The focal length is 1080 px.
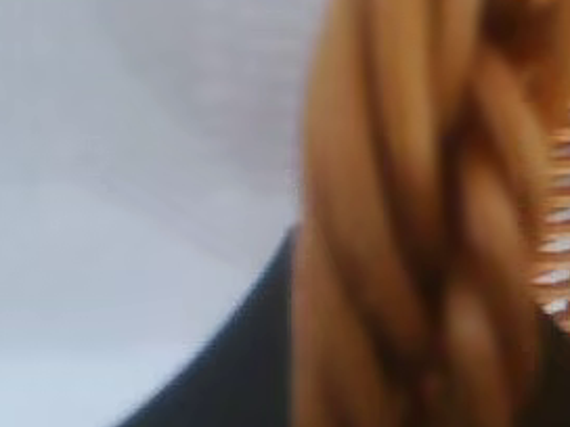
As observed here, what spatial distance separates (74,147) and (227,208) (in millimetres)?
32

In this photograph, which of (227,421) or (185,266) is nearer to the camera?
(227,421)

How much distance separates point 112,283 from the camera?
0.22 meters

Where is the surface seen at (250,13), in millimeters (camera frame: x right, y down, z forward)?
(-7, -39, 208)

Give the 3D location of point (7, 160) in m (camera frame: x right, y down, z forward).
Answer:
(-0.052, -0.010, 0.210)

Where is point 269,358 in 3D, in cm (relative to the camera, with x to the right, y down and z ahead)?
(-0.1, 1.2, 9.1)

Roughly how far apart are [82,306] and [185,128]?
0.134 ft

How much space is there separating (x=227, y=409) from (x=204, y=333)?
14.9 cm

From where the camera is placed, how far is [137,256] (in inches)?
8.75

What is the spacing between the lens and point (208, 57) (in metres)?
0.21

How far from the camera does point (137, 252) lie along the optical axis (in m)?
0.22

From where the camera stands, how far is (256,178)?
221mm

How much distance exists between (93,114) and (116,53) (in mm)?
13

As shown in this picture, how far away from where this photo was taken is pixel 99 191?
0.22m

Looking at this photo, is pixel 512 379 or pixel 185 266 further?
pixel 185 266

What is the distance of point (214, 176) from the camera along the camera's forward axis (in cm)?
21.9

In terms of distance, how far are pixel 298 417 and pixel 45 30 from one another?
0.14 m

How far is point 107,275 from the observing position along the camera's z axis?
0.729ft

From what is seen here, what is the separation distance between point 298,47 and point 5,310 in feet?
0.25

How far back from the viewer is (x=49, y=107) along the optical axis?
0.683 ft
